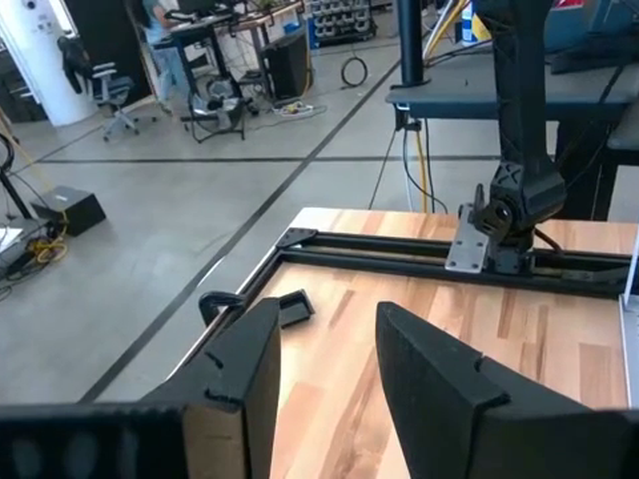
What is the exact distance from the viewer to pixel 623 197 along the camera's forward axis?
6.753 ft

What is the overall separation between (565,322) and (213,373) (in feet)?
1.913

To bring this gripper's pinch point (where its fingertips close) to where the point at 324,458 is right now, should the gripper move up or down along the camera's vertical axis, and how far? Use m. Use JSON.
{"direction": "down", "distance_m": 0.213}

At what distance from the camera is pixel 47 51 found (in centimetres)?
463.8

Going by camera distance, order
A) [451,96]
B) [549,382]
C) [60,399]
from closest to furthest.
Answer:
1. [549,382]
2. [451,96]
3. [60,399]

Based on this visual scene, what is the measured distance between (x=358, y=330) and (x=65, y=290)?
238.6cm

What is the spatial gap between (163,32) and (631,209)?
4.039m

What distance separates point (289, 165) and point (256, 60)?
1969 millimetres

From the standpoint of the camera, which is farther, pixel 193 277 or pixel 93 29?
pixel 93 29

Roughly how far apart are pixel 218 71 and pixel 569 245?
159.21 inches

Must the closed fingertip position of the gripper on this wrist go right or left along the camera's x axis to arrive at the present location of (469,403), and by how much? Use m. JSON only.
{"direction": "right", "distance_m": 0.018}

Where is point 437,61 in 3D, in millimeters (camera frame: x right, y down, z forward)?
(284, -431, 1064)

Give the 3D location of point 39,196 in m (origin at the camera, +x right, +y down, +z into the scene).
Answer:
(-2.127, -0.329, 3.126)

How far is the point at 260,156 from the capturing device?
3.484 meters

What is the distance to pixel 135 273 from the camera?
2.416 meters

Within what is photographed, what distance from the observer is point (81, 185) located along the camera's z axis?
3701 mm

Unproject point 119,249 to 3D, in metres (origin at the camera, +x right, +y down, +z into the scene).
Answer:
(-1.290, 0.064, 2.692)

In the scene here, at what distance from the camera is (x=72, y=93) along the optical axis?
4908 millimetres

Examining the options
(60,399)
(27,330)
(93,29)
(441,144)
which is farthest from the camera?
(93,29)

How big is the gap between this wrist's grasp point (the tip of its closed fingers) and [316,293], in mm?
572

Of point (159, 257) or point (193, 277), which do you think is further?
point (159, 257)

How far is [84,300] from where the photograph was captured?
2303 millimetres

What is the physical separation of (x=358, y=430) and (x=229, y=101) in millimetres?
4026

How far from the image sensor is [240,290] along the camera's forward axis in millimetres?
691

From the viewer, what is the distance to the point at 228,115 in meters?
4.025

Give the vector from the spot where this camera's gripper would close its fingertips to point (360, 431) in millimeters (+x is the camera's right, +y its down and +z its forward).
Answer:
(41, 191, 364)

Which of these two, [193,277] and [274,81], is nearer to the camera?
[193,277]
